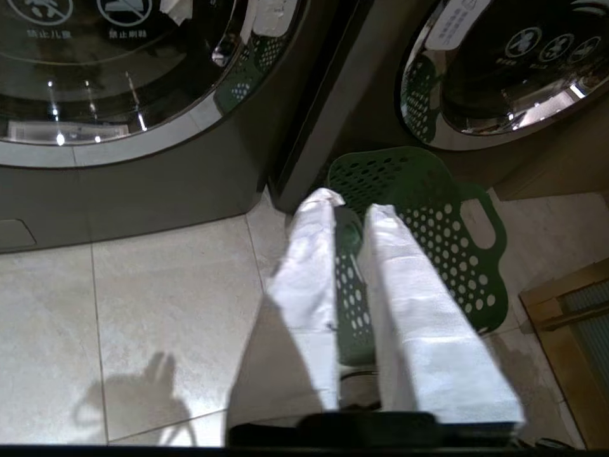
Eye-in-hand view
- Find the depth of the point at (205, 361). Answer in cm. Format: JSON
- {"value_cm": 83.5}
- Find the depth of the point at (546, 231). Answer in cm. Format: JSON
- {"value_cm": 128.8}
- Find the depth of the point at (538, 248). Answer in cm. Format: JSON
- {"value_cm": 124.2}
- Find the depth of the point at (346, 83). Answer in cm. Format: JSON
- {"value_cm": 65.6}
- Find the depth of the point at (193, 310). Answer in cm. Format: JSON
- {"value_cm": 87.7}
- Find the depth of the point at (23, 322). Answer in cm. Format: JSON
- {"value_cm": 78.1}
- depth of the point at (92, 334)
Answer in cm. Format: JSON
- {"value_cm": 80.3}
- Could you work out the distance between the point at (538, 248) and the point at (346, 83)? Answer in cm. Format: JSON
- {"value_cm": 91.9}
